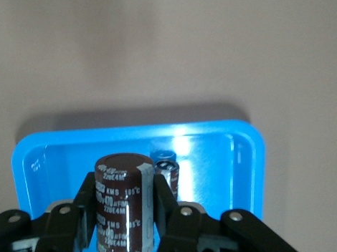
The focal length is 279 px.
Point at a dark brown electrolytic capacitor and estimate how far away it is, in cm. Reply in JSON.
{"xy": [122, 212], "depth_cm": 12.7}
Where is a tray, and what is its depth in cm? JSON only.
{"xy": [28, 158], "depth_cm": 28.6}
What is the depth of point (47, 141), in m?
0.277
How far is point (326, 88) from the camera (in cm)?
30.2
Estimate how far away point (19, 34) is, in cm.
28.4
